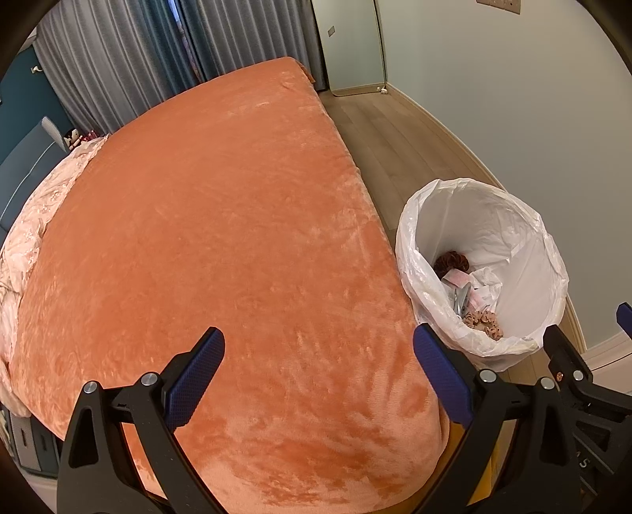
Q: How far is the orange bed cover near (221, 221) from me, looking through this camera?
A: 14.7 inches
Q: What depth would a depth sensor at the camera report for point (274, 112)?
A: 22.6 inches
Q: In this image, is point (241, 157) over 8.5 inches away from the camera? Write 1 for yes and 0 for no.
A: 1
Q: Tell me the distance from the viewpoint to point (477, 349).
A: 7.1 inches
Q: How far from point (217, 442) is point (477, 349)?
A: 11.3 inches
Q: How far is point (306, 65) from me, looking through this camera?
A: 57.8 inches
Q: Depth of point (418, 98) from the viewer?
A: 51.3 inches
